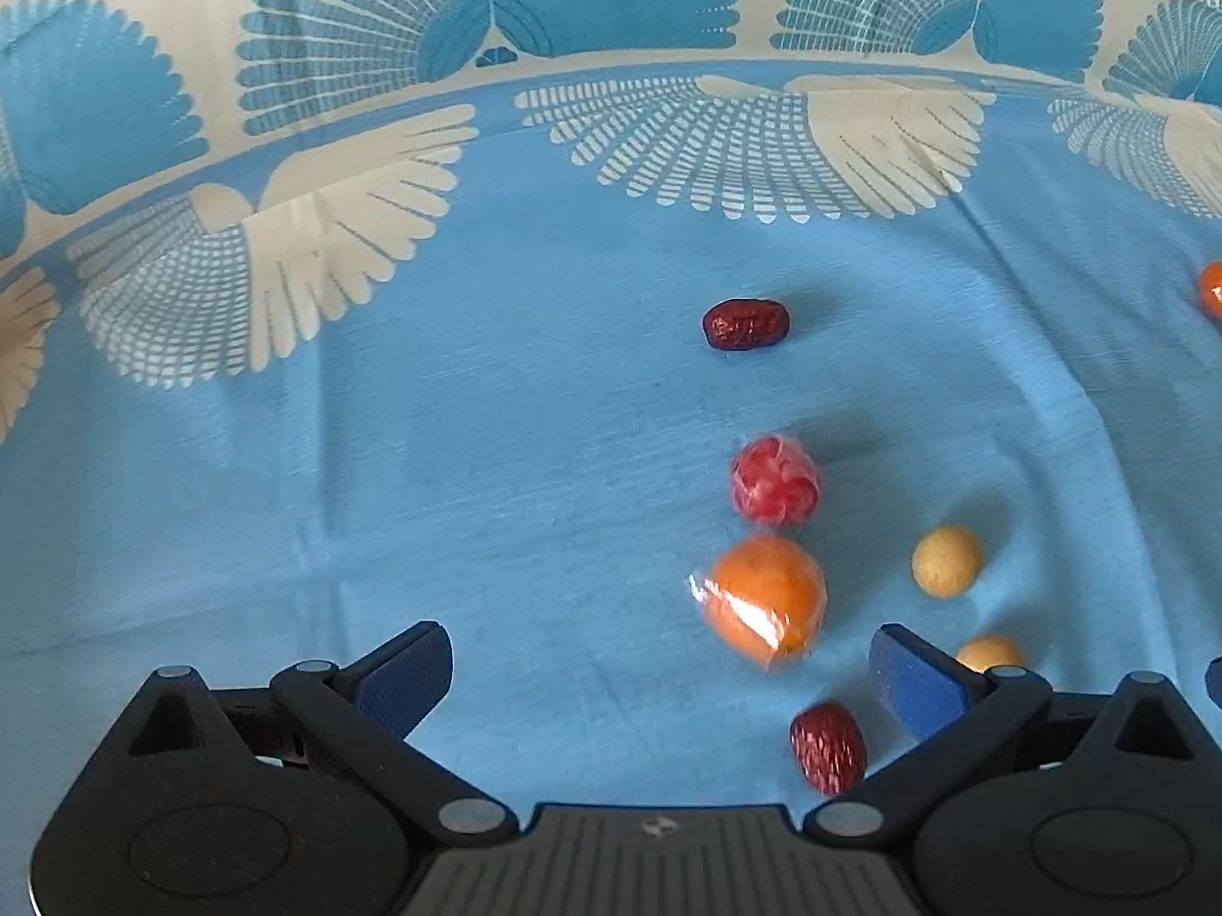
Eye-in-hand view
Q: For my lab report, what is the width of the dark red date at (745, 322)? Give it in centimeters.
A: 2.0cm
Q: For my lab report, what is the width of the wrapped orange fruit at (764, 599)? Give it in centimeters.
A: 3.8cm
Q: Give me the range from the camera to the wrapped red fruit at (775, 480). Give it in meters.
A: 0.205m
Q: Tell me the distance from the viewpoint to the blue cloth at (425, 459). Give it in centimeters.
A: 23.0cm
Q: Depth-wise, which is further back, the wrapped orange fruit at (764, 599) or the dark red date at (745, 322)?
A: The dark red date
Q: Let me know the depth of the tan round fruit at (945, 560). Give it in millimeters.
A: 202mm
